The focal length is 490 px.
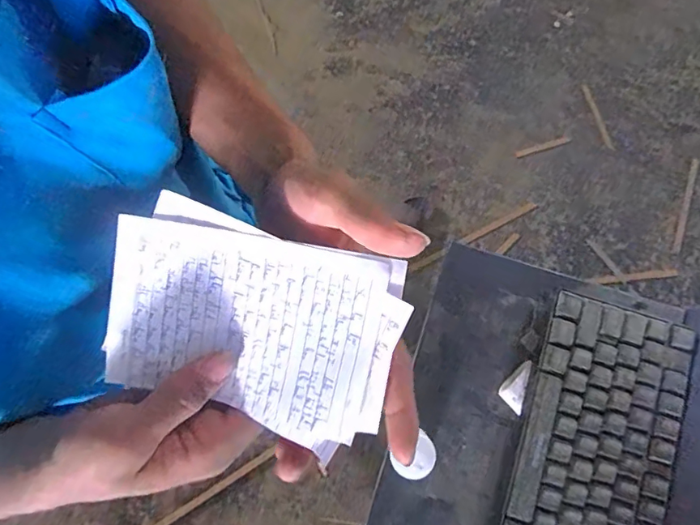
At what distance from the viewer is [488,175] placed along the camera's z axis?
1523 millimetres

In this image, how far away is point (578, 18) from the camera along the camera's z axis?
1.602m

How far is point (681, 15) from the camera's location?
1.585m

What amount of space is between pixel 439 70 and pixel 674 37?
2.511ft

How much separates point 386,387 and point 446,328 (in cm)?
23.3

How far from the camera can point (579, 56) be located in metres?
1.598

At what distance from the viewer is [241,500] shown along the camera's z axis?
1.300m

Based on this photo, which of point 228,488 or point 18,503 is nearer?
point 18,503

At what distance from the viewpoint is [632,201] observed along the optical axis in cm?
149.1

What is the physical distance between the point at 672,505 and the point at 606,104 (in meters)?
1.469

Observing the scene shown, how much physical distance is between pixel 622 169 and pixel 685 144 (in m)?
0.230

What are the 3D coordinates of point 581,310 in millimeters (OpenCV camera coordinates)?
(195, 41, 416)

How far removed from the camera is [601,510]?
38.9cm

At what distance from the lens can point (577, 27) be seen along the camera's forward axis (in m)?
1.598

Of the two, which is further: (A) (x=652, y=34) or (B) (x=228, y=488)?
(A) (x=652, y=34)

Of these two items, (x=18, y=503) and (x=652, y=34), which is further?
(x=652, y=34)

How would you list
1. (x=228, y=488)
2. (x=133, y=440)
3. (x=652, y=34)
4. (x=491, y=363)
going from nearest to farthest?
(x=133, y=440)
(x=491, y=363)
(x=228, y=488)
(x=652, y=34)

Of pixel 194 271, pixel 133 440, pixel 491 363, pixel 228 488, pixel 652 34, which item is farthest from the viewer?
pixel 652 34

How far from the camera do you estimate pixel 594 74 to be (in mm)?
1588

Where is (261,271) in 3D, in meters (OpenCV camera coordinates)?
(-0.046, 0.005, 0.254)

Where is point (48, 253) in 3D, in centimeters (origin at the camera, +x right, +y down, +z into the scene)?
(-17.3, -0.5, 28.4)

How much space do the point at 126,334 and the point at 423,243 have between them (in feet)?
0.534

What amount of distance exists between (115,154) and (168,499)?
1296mm
